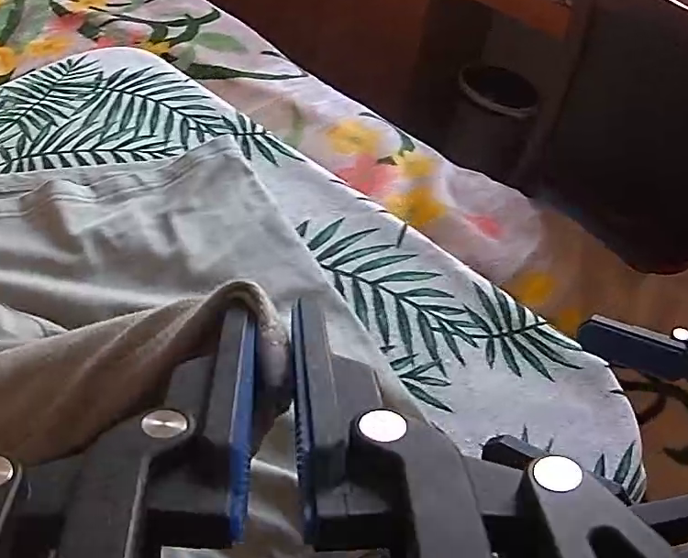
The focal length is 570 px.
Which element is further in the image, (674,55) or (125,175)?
(674,55)

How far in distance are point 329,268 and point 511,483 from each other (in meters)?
0.22

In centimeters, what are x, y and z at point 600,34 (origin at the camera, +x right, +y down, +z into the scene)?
(33.0, -28.8, 60.9)

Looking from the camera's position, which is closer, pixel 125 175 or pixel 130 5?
pixel 125 175

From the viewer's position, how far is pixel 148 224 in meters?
0.28

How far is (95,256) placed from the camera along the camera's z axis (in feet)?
0.86

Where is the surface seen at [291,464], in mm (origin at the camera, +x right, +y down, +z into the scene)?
(-19, 72, 211)

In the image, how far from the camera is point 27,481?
0.07 meters

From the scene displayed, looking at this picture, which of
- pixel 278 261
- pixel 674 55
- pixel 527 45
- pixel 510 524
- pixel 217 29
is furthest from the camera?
pixel 527 45

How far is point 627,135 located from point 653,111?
0.187 feet

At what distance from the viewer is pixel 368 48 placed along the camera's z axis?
4.379ft

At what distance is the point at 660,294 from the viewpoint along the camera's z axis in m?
0.66

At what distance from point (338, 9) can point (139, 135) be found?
1.15m

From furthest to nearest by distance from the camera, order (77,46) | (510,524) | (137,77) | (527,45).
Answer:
(527,45), (77,46), (137,77), (510,524)

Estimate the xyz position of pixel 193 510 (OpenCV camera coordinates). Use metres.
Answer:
(-0.019, 0.031, 0.068)

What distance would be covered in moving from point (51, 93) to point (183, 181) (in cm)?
14.7

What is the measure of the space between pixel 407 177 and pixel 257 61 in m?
0.35

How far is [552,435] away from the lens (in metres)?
0.25

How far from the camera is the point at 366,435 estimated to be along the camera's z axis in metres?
0.08

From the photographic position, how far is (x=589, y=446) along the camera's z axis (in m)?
0.25

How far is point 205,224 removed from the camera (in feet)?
0.95

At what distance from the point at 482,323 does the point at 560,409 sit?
0.200 ft

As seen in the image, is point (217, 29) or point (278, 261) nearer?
point (278, 261)
